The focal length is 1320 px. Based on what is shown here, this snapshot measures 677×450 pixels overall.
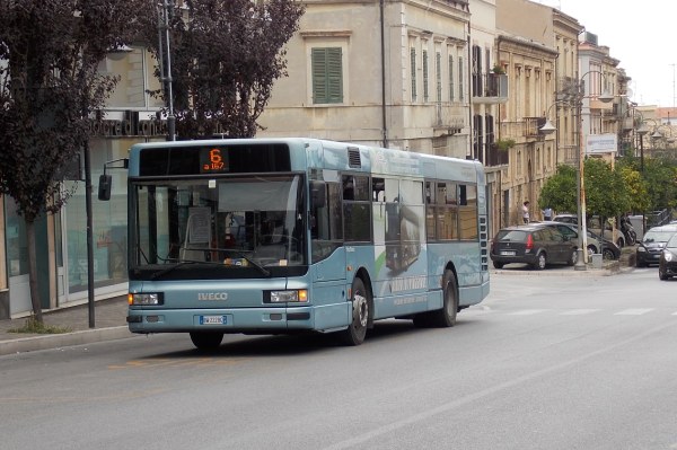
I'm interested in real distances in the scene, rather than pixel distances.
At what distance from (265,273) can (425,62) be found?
110 feet

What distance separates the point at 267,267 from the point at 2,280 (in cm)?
929

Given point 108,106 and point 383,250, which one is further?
point 108,106

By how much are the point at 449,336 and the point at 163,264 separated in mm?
5708

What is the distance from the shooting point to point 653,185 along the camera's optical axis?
78375 millimetres

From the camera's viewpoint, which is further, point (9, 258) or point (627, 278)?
point (627, 278)

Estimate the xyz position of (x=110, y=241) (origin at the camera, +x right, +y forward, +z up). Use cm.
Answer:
(-507, 2925, -38)

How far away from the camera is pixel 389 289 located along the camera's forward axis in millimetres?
20016

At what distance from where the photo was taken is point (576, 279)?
46.2m

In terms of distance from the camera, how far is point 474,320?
25422 mm

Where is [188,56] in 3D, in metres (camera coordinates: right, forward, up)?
(-3.05, 26.86, 3.43)

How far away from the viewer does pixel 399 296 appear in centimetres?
2052

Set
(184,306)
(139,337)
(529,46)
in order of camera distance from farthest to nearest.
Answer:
(529,46) → (139,337) → (184,306)

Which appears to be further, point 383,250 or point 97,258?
point 97,258

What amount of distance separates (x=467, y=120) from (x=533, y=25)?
22.6 meters

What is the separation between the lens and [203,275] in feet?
55.5

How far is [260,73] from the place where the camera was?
89.6 feet

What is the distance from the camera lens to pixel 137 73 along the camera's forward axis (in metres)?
29.9

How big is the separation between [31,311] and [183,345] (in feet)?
19.6

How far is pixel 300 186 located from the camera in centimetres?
1688

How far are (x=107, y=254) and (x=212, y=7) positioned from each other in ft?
20.1

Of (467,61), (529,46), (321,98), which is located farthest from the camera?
(529,46)

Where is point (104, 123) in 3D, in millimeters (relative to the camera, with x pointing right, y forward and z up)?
(-3941, 22188, 1709)
